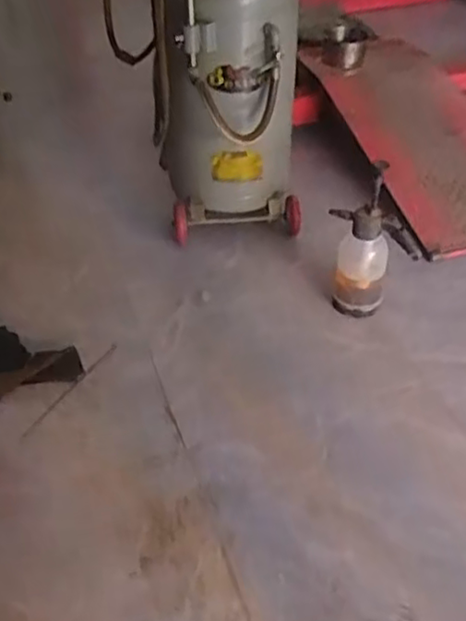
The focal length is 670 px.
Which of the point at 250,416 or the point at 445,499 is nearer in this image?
the point at 445,499

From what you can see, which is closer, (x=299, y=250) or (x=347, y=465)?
(x=347, y=465)

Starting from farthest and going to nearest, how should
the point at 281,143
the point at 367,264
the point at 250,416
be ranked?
1. the point at 281,143
2. the point at 367,264
3. the point at 250,416

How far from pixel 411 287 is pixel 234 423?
644 millimetres

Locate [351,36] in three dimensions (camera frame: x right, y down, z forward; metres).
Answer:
(0.404, -0.928, 2.355)

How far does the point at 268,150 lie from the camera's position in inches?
69.14

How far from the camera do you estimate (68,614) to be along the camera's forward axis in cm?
111.1

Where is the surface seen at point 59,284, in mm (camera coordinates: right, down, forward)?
(-460, -65, 1794)

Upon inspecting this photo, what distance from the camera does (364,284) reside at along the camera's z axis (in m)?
1.64

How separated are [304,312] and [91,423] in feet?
1.93

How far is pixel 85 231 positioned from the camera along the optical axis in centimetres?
198.6

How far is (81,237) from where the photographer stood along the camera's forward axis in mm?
1988

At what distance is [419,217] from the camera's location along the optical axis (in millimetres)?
1895

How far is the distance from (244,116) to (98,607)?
4.023ft

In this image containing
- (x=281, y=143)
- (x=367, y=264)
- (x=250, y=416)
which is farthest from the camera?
(x=281, y=143)

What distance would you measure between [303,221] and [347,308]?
1.015 ft

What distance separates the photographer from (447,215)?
6.300 ft

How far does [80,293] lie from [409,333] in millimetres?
835

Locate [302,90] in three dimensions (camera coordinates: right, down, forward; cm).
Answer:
(22.3, -70.0, 220.6)

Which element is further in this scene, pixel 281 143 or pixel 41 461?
pixel 281 143

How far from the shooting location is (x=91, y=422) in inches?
56.50

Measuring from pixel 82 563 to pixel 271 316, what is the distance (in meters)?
0.75

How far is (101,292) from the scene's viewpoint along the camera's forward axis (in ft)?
5.71
